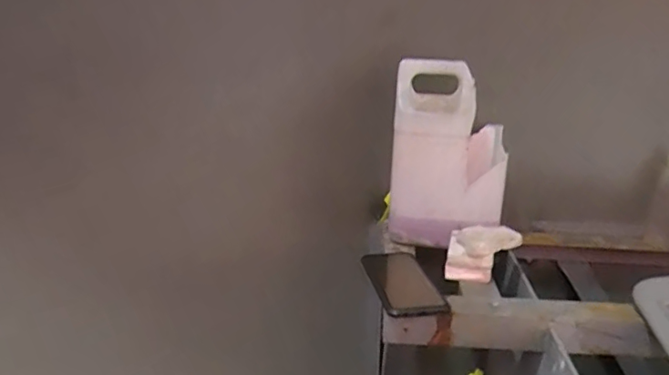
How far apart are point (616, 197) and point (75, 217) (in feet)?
3.369

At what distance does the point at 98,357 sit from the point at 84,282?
0.221m

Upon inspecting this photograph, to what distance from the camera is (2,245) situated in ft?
3.664

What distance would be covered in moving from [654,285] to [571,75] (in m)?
0.377

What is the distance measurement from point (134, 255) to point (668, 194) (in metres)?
1.025

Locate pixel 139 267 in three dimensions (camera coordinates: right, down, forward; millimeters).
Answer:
(-436, 179, 1218)

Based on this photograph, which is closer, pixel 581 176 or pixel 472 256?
pixel 472 256

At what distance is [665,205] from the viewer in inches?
35.25

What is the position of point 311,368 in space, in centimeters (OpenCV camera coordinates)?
(-5.4, 42.2, 126.8)

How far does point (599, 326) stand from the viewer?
2.210 ft

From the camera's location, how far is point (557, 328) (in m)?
0.674

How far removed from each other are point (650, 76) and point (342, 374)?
33.86 inches

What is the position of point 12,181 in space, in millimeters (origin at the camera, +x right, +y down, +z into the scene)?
(-594, -11, 1002)

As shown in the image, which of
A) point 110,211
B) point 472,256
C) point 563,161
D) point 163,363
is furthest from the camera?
point 163,363

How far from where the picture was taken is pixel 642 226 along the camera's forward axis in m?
0.945

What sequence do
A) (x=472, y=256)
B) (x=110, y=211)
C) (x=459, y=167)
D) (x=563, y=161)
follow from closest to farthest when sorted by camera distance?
1. (x=472, y=256)
2. (x=459, y=167)
3. (x=563, y=161)
4. (x=110, y=211)

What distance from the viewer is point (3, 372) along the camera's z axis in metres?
1.300

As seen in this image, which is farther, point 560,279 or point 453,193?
point 560,279

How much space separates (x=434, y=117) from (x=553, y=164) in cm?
26.8

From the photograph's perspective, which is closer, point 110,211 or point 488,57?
point 488,57

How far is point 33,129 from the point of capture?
0.876 m

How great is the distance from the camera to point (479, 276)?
770 mm

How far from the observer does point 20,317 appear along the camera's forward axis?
1.250 metres
